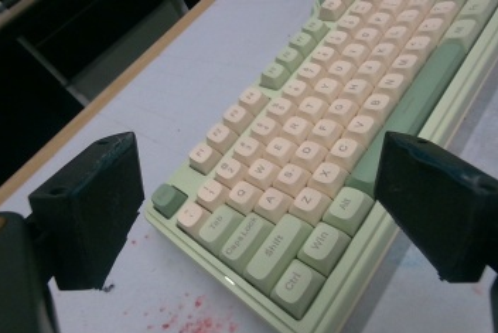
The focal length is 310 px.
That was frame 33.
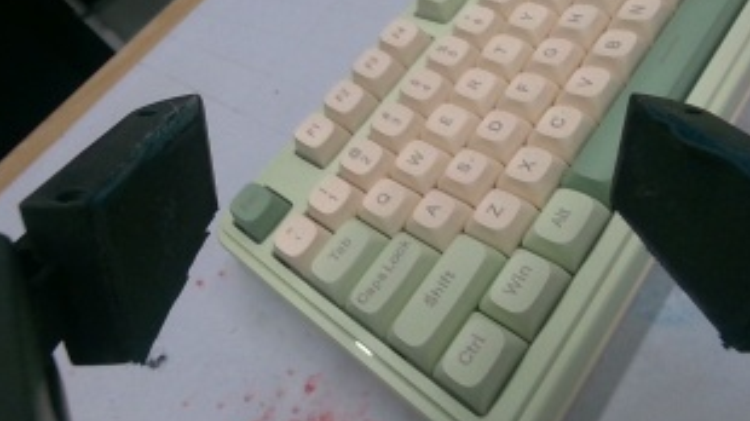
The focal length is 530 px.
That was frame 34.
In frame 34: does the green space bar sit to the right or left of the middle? right
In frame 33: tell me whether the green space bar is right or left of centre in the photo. right
